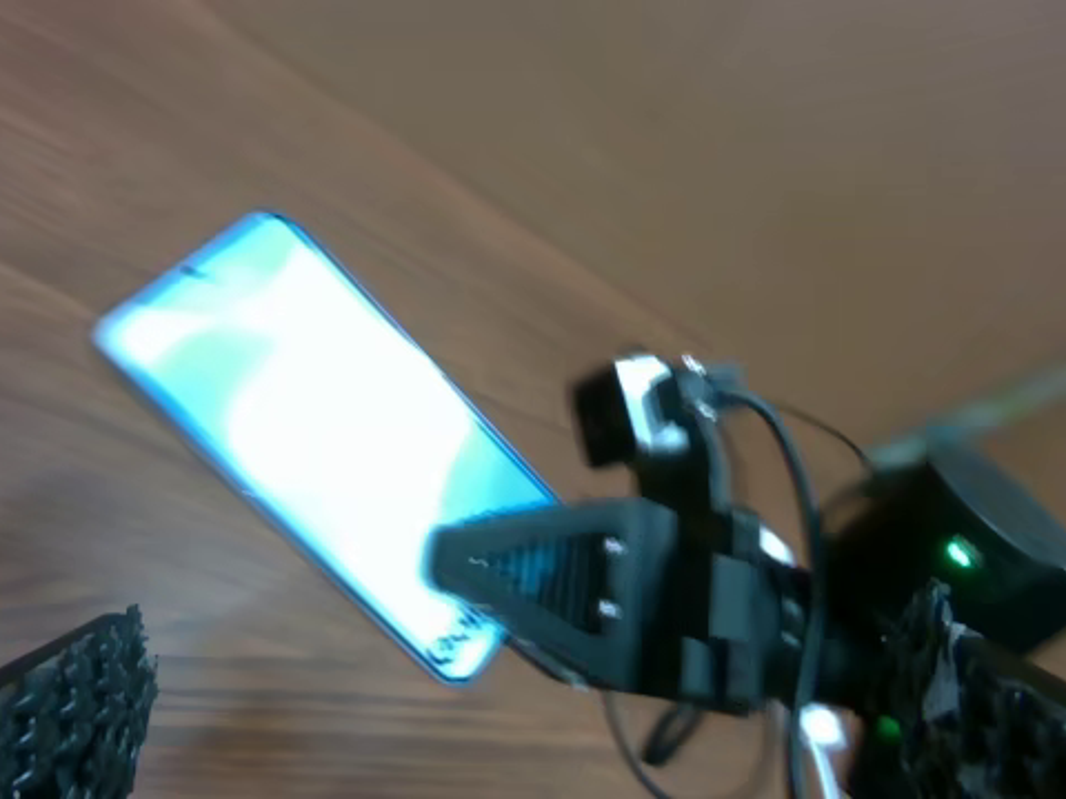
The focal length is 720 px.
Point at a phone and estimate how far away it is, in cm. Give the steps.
Position in the image: (318, 409)
Edges: (270, 516), (428, 358)
Apparent size = √((428 - 270)² + (516 - 358)²) = 223 px
Actual size ≈ 7.5 cm
Depth = focal length · actual size / apparent size = 720 · 7.5 / 223 = 24.2 cm
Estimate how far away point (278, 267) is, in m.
0.235
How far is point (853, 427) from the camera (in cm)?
108.4
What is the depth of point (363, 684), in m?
0.422
